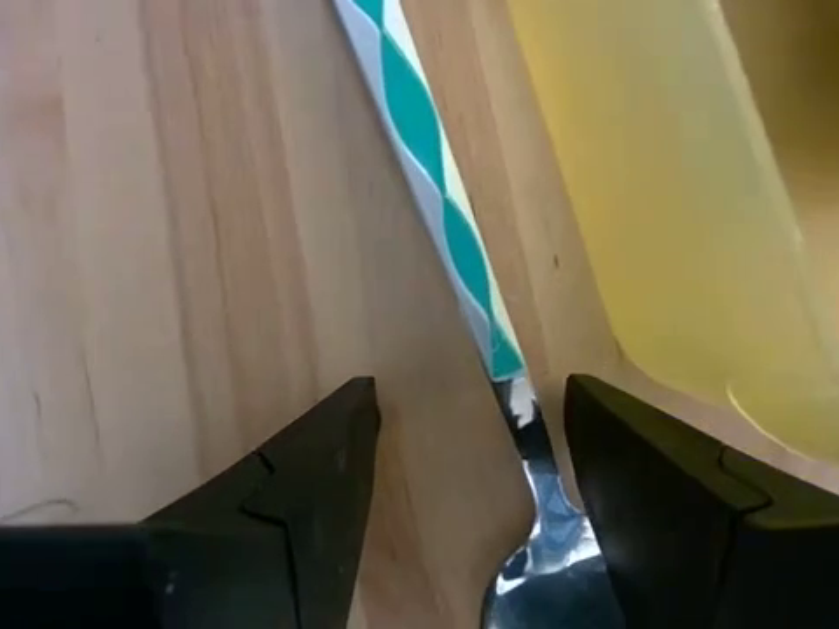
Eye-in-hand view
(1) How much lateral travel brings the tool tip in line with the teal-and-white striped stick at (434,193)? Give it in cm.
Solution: 0.9 cm to the left.
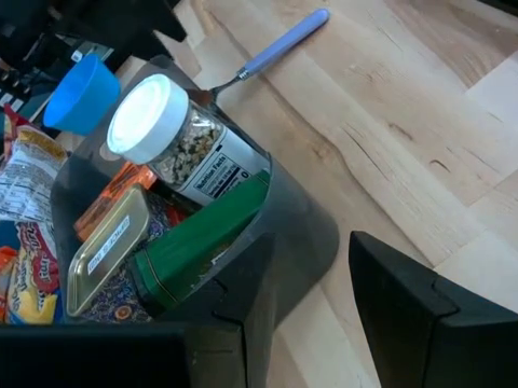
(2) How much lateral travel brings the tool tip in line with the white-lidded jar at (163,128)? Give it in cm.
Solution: 6.7 cm to the left.
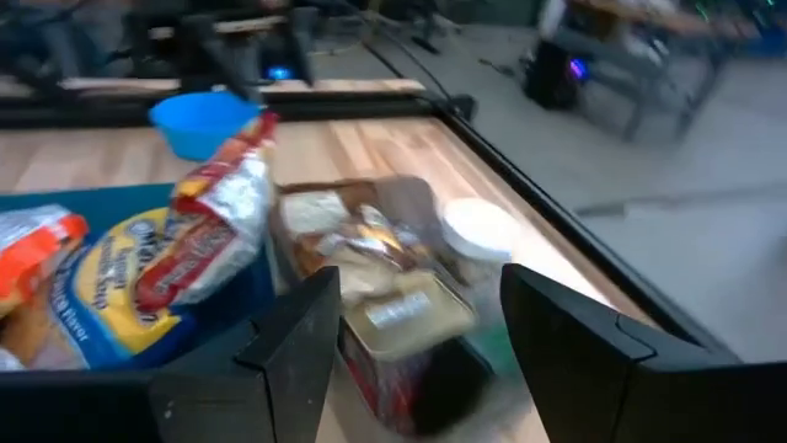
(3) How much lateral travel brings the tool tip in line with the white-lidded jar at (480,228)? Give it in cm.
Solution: 4.2 cm to the right.
